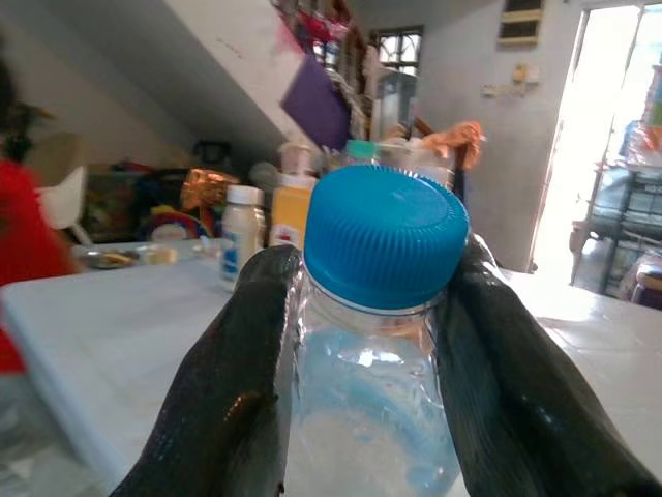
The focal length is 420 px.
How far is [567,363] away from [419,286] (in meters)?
0.025

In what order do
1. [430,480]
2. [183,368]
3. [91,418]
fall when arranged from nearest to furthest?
[183,368] → [430,480] → [91,418]

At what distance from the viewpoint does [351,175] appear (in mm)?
81

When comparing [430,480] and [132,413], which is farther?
[132,413]

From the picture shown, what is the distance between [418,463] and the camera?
0.341 ft

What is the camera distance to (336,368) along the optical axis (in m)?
0.094

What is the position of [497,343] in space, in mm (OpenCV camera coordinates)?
(25, 15, 63)

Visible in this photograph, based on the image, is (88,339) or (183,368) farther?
(88,339)

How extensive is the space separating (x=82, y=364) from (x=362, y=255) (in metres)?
0.396

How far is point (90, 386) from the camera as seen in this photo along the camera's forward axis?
0.344 meters

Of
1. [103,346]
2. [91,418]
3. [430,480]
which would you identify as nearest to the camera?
[430,480]

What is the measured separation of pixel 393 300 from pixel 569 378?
0.028 meters

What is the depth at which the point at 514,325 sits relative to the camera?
0.210ft

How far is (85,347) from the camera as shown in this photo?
1.310 feet

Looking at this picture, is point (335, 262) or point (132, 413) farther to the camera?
point (132, 413)

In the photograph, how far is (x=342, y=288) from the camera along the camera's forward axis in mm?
73

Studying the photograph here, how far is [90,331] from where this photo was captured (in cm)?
43.0

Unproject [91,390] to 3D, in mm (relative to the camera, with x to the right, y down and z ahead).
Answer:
(-194, 120, 338)

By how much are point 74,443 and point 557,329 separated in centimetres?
55.5

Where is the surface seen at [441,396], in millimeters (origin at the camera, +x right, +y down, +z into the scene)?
(23, 31, 85)

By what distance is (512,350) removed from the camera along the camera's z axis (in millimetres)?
62
